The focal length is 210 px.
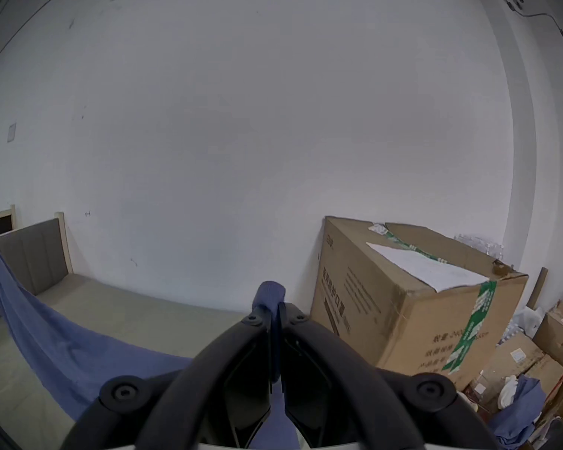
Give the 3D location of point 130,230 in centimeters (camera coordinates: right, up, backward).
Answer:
(-74.4, -3.4, -87.2)

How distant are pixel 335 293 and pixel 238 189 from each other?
21.37 inches

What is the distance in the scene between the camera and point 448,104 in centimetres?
75.3

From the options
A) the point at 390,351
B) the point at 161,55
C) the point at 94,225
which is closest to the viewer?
the point at 390,351

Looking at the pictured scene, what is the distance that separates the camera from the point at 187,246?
2.944 ft

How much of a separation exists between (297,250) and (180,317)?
61.2 cm

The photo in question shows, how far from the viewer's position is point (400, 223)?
35.58 inches

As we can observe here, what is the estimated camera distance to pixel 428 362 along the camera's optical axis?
1.091ft

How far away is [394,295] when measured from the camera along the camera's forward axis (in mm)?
306

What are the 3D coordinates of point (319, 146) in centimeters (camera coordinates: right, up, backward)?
(15.4, 31.7, -81.3)

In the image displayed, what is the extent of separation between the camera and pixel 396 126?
0.791 m

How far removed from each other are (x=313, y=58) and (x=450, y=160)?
0.839 m

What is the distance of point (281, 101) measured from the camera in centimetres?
76.3

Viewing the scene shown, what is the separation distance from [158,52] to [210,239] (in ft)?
3.144

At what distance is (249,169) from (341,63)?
24.63 inches

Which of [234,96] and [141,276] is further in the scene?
[141,276]

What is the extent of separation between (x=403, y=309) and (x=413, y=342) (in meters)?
0.103

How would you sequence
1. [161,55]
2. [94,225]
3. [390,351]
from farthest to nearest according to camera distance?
[94,225]
[161,55]
[390,351]

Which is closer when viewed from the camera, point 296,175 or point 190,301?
point 296,175

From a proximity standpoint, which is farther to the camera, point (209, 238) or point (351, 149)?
point (209, 238)

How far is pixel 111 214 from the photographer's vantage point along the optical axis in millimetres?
852

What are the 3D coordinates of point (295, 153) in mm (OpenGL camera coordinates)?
(57, 289, -818)

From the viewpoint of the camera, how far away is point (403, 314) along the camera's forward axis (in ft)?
0.969
